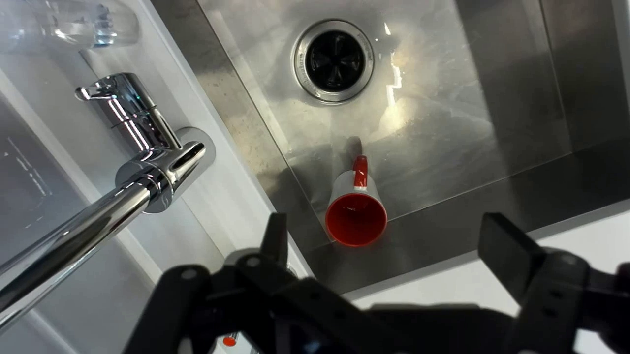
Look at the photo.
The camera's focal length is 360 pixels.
Quick one: depth of the spot at [210, 143]? Use a full sentence. The camera is separated from the spot at [210, 143] by 41.9cm.
How far is the sink located at [433, 137] from where the picture was taken? Use a full sentence. From the viewpoint of this photo, the sink located at [433, 137] is 57.3cm away.
depth of the spot at [591, 245]
Use a full sentence. The distance between the lens and the spot at [591, 245] is 45.4cm.
Find the difference in distance from the camera, the spot at [122, 307] versus the spot at [573, 293]. Use a full sentence. How much farther the spot at [122, 307] is than the spot at [573, 293] from the camera: 23.8cm.
Is the spot at [362, 276] nearer to the camera than the spot at [284, 281], or the other way round? Use a full sentence. Comparing the spot at [284, 281] and the spot at [362, 276], the smaller distance from the camera belongs to the spot at [284, 281].
